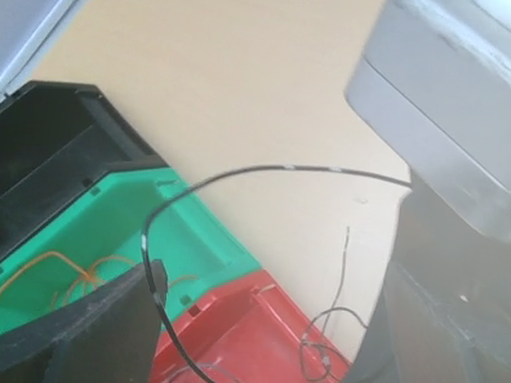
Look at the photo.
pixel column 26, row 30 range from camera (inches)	21.9
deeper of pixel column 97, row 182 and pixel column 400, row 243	pixel column 97, row 182
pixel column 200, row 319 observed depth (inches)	13.3
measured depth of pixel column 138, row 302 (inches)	4.9
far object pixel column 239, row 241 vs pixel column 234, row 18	pixel column 234, row 18
